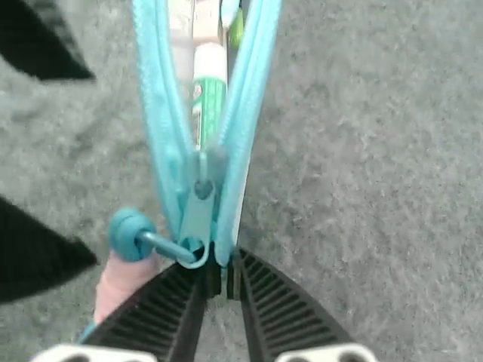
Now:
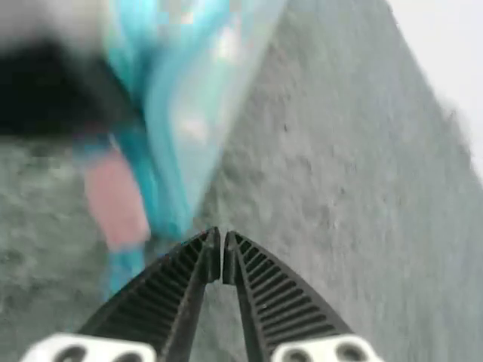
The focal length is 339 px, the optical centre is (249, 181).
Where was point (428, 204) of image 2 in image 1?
[470, 82]
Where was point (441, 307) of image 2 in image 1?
out of view
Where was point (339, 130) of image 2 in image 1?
[356, 26]
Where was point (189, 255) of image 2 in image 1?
on the gripper
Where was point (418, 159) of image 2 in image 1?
[454, 36]
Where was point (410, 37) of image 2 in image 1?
out of view
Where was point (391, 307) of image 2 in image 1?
[434, 192]
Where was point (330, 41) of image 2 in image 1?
out of view
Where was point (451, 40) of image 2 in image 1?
out of view
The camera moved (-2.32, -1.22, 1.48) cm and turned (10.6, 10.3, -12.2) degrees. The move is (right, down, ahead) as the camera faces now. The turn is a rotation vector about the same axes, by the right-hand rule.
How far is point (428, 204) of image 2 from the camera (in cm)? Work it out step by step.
Same point in image 1: (470, 82)
Lens distortion: small
Without the rotation = (470, 82) rotated by (-10.6, -10.3, 12.2) degrees = (395, 190)
Disparity in x = 395 - 428 = -33 px
Pixels from centre = 395 - 249 = 146 px
Depth = (focal length * move right - pixels from centre * move ahead) / disparity = (339 * (-2.32) - 146 * 1.48) / (-33) = (-786.48 - 216.08) / (-33) = -1002.56 / (-33) = 30.4 cm
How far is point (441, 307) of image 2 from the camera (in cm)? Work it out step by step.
Same point in image 1: out of view, so can't triangulate
Depth by eye ~ 27.5 cm
